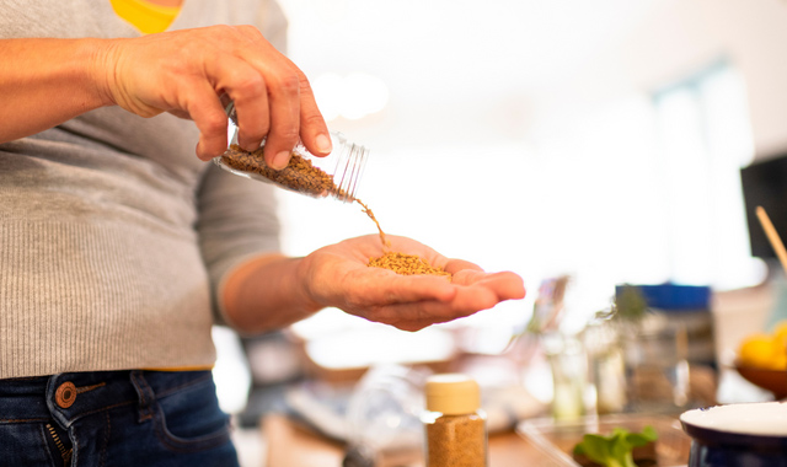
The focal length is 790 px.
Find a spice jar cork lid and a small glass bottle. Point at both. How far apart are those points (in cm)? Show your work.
Spice jar cork lid: pixel (453, 393), depth ~ 61.2 cm
Small glass bottle: pixel (300, 166), depth ~ 55.7 cm
Gap across the image ~ 20.5 cm
Depth gap = 61.2 - 55.7 = 5.5 cm
Total distance = sqrt(gap across the image**2 + depth gap**2) = sqrt(20.5**2 + 5.5**2) = 21.2 cm
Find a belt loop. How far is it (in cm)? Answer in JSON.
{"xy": [143, 395], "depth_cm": 58.0}
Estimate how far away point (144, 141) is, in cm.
63.1
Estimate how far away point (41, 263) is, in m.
0.54
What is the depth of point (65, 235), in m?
0.55
